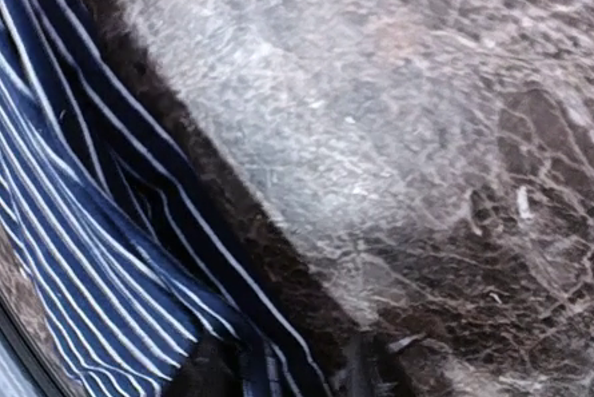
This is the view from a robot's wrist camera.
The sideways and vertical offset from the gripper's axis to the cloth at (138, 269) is 3.5 cm to the left and 1.5 cm up.
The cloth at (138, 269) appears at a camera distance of 10.3 cm.
